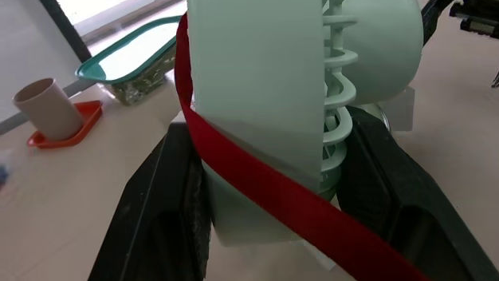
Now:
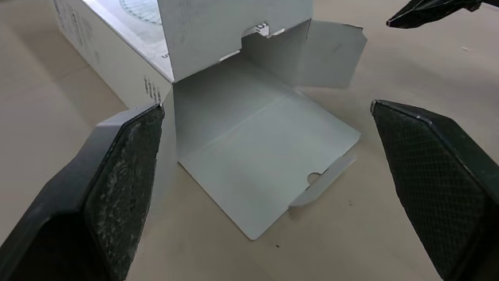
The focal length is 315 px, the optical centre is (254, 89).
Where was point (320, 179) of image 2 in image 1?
hidden
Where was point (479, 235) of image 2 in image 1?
on the gripper
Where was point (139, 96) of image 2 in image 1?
hidden
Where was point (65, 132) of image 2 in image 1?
hidden
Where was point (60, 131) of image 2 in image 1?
hidden
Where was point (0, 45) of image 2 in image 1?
[152, 131]
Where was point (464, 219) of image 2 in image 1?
on the gripper
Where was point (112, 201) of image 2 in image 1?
on the gripper
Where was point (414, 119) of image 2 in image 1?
on the gripper
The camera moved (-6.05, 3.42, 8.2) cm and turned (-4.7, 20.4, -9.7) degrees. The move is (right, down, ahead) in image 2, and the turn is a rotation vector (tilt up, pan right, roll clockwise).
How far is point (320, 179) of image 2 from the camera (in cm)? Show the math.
In image 1: hidden, so can't triangulate
Depth by eye ≈ 24.8 cm
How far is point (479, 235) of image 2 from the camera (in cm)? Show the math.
In image 1: it moves with the camera, so can't triangulate
Depth by eye ≈ 5.9 cm
